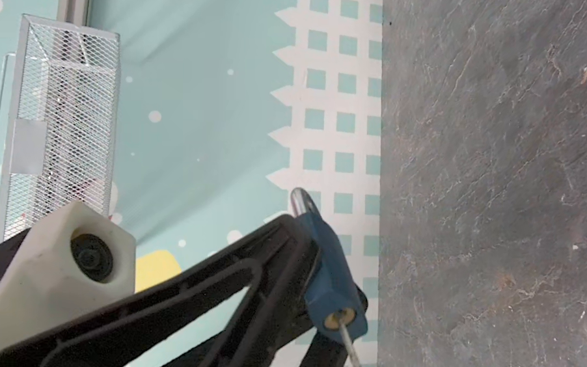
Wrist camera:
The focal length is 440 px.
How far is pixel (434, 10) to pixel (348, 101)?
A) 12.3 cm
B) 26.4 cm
B

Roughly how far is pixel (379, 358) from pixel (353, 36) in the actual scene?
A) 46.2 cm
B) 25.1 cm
A

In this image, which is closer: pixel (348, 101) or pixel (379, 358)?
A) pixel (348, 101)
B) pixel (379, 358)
B

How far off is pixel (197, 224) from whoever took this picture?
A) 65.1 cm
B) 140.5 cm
A

